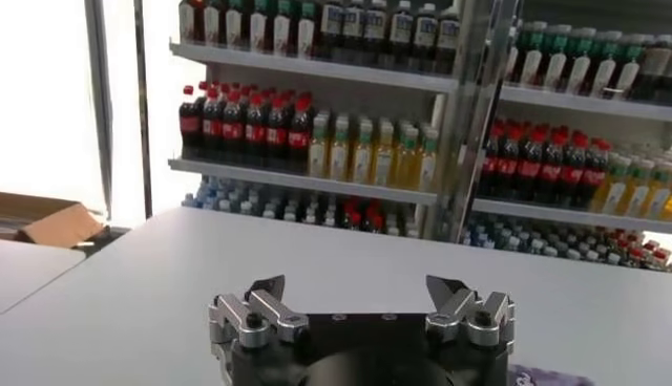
- Distance from the spot at (x=41, y=319) to the spot at (x=122, y=89)? (in cm) Round it.
- ~174cm
- Would the spot at (x=122, y=89) be farther from the viewpoint than the spot at (x=253, y=16)?
- yes
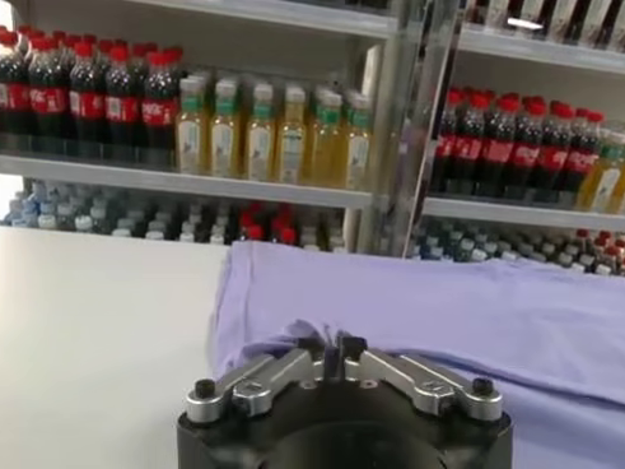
- Distance from the spot at (x=596, y=208) to the shirt at (x=470, y=319)? (in cm) Round it.
- ~92cm
- Would the shirt at (x=470, y=319) be farther from the viewpoint than the spot at (x=546, y=184)?
- no
